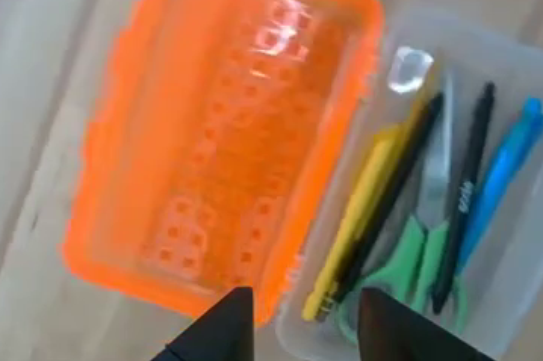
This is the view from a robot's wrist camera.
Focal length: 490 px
In the image, the sideways direction away from the black pen at [465, 194] for the gripper is left.
The answer for where the black pen at [465, 194] is vertically in the image relative to the blue pen at [522, 139] is down.
Since the lid won't move, the blue pen at [522, 139] must go to the left in the image to meet it.
In image terms, the vertical direction the lid must move to reach the blue pen at [522, 139] is down.
